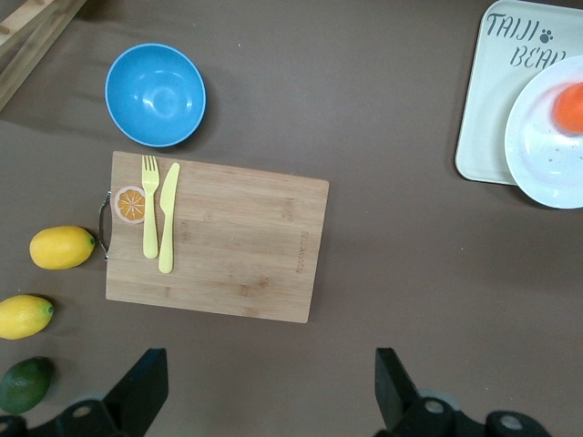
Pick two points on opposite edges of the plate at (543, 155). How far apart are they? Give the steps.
True span ≈ 20.7 cm
Opposite edges: (543, 70), (543, 204)
Span in the image = 204 - 70 = 134 px
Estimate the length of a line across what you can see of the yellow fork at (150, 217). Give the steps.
True span ≈ 15.7 cm
Opposite edges: (150, 156), (150, 258)
Span in the image = 258 - 156 = 102 px
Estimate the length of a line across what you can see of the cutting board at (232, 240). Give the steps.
True span ≈ 32.4 cm
Opposite edges: (112, 224), (318, 253)
Span in the image = sqrt((318 - 112)^2 + (253 - 224)^2) = 208 px
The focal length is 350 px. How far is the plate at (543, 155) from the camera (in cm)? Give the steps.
Depth = focal length * true span / span in the image = 350 * 20.7 / 134 = 54.1 cm
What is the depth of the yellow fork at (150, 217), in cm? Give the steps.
Depth = focal length * true span / span in the image = 350 * 15.7 / 102 = 53.9 cm
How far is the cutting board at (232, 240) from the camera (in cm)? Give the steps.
Depth = focal length * true span / span in the image = 350 * 32.4 / 208 = 54.5 cm
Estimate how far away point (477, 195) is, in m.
0.57
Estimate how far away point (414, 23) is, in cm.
52.1
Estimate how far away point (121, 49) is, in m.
0.51
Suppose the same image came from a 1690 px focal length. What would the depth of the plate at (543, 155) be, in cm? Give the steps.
Depth = focal length * true span / span in the image = 1690 * 20.7 / 134 = 261.1 cm
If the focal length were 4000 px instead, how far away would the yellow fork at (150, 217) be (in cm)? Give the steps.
Depth = focal length * true span / span in the image = 4000 * 15.7 / 102 = 615.7 cm
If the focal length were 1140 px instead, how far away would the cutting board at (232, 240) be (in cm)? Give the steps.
Depth = focal length * true span / span in the image = 1140 * 32.4 / 208 = 177.6 cm
